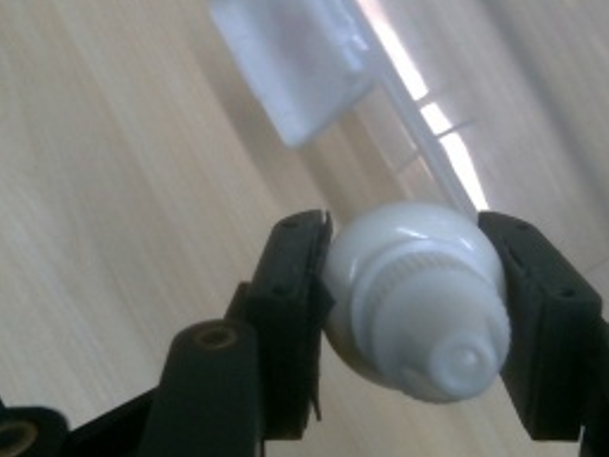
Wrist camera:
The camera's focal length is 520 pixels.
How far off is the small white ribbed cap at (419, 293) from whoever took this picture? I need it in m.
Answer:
0.072
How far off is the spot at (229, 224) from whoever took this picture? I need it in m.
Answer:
0.258
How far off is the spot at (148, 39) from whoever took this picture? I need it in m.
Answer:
0.256
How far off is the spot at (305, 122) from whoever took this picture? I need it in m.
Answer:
0.199
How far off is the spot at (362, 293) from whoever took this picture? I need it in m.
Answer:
0.079
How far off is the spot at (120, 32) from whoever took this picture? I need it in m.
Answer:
0.257
